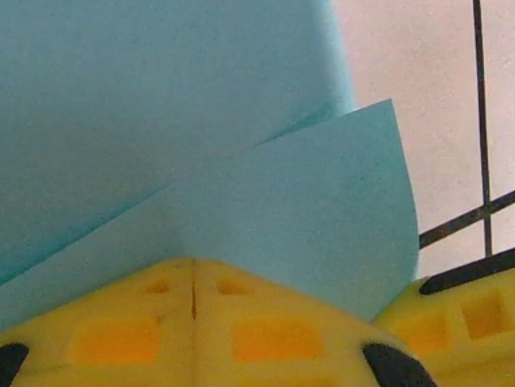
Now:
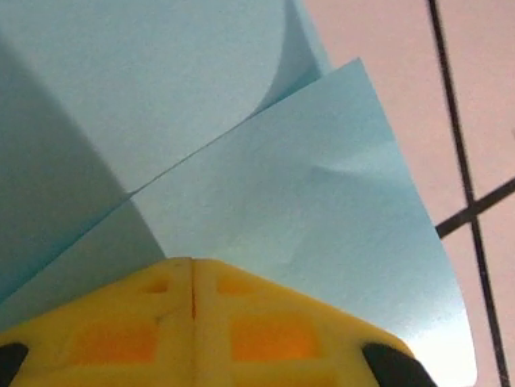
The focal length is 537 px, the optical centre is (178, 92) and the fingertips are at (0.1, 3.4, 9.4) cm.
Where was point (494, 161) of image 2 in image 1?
[507, 169]
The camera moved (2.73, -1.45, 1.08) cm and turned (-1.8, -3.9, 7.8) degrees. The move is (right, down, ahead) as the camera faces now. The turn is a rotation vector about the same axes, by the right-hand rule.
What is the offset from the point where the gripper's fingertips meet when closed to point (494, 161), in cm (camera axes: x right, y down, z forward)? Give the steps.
Same point in image 1: (507, 169)
Lens distortion: small
Without the rotation = (507, 169) rotated by (1.8, 3.9, -7.8) degrees = (565, 105)
Shift in x = 565 - 494 = 71 px
Pixels from centre = 565 - 178 = 387 px
Depth = (focal length * move right - pixels from centre * move ahead) / shift = (537 * 2.73 - 387 * 1.08) / 71 = (1466.01 - 417.96) / 71 = 1048.05 / 71 = 14.8 cm
Right of the camera = (x - centre x) * depth / focal length = (494 - 178) * 14.8 / 537 = 8.7 cm
Down from the camera = (y - centre y) * depth / focal length = (161 - 92) * 14.8 / 537 = 1.9 cm
Offset = (right, down, depth) - fingertips = (8.7, 1.9, 14.8) - (0.1, 3.4, 9.4) = (8.6, -1.5, 5.4) cm
Between the fingers? no
